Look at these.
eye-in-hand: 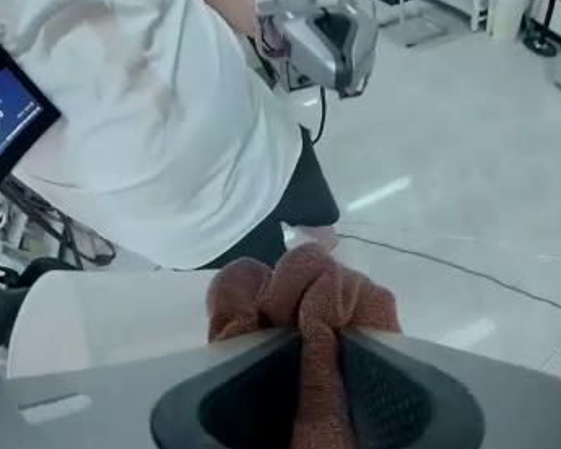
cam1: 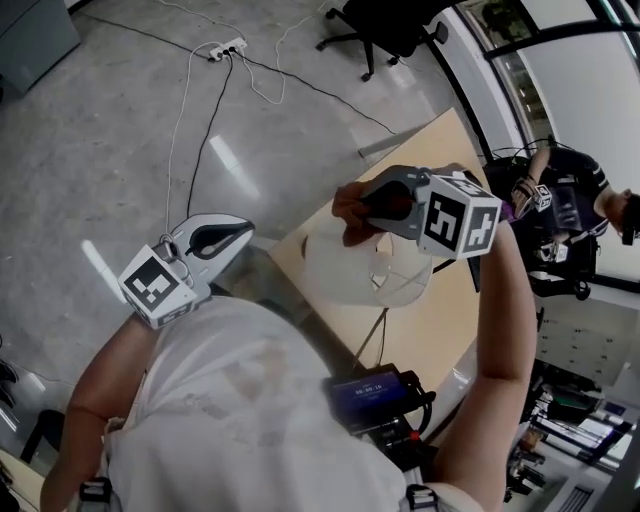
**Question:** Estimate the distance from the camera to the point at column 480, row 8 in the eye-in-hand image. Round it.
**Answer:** 112 cm.

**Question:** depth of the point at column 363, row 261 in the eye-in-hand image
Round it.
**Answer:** 114 cm.

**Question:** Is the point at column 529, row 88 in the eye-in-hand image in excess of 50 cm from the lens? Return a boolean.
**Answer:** True

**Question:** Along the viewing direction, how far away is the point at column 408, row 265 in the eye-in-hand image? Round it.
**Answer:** 104 cm.

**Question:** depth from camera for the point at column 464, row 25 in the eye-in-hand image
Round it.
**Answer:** 136 cm.

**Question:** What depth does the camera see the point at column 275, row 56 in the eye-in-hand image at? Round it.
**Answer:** 25 cm.

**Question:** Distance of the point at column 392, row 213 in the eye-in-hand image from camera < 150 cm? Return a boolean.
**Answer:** True

